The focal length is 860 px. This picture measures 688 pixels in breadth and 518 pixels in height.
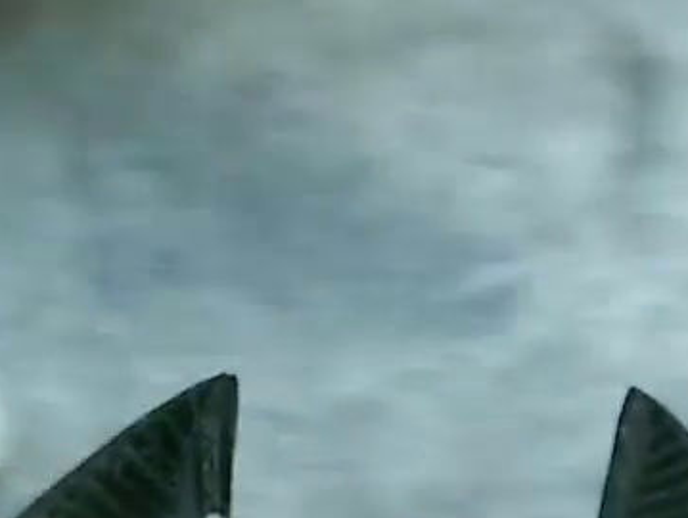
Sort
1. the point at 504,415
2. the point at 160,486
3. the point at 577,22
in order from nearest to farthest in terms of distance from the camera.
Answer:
the point at 160,486 → the point at 577,22 → the point at 504,415

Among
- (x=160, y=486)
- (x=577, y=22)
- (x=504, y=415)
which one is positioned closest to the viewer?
(x=160, y=486)

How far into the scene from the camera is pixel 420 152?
0.134m

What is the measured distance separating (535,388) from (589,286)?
0.064 ft

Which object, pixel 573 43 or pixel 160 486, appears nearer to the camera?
pixel 160 486

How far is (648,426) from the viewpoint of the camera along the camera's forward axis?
112 mm

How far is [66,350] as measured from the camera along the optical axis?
15.1 cm

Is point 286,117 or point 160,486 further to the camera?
point 286,117

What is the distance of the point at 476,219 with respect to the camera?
0.448 feet

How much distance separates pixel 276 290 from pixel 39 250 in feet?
0.135

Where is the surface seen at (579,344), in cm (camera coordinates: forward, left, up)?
(14.1, -3.8, -1.4)

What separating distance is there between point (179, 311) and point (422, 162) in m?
0.048

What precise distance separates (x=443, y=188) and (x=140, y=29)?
0.053 meters

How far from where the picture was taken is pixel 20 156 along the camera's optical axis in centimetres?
14.1

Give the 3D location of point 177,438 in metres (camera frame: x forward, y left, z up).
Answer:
(0.109, 0.021, -0.023)

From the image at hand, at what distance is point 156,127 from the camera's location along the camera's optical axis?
5.39 inches

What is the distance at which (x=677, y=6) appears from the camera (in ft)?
0.405

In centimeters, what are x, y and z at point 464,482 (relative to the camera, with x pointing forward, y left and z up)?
(15.1, -2.1, -3.9)

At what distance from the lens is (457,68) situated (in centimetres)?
12.9

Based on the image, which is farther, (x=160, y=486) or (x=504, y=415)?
(x=504, y=415)

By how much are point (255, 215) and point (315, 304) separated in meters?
0.018

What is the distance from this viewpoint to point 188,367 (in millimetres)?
149

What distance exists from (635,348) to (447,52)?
5.6 cm
